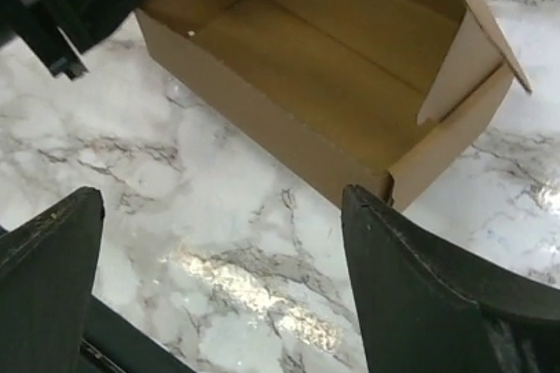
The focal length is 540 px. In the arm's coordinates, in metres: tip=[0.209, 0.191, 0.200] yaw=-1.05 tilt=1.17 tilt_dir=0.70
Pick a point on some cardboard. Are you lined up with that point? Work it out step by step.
Cardboard: at (322, 26)
Going straight down, the gripper lands at: (358, 235)
Error right in the image ≈ -0.011 m
Error up in the image ≈ 0.128 m
Image right, in the arm's axes = (cos(yaw), sin(yaw)) = (cos(-1.05), sin(-1.05)) = (0.498, -0.867)
Image up, in the arm's axes = (-sin(yaw), cos(yaw)) = (0.867, 0.498)
Move = error right × image right + error up × image up = -0.011 × (0.498, -0.867) + 0.128 × (0.867, 0.498) = (0.105, 0.073) m
New position = tip + move = (0.209, 0.191) + (0.105, 0.073) = (0.314, 0.264) m
Distance to move = √(0.105² + 0.073²) = 0.128 m
Lined up (within 0.02 m)? 0.128 ≥ 0.02, so no
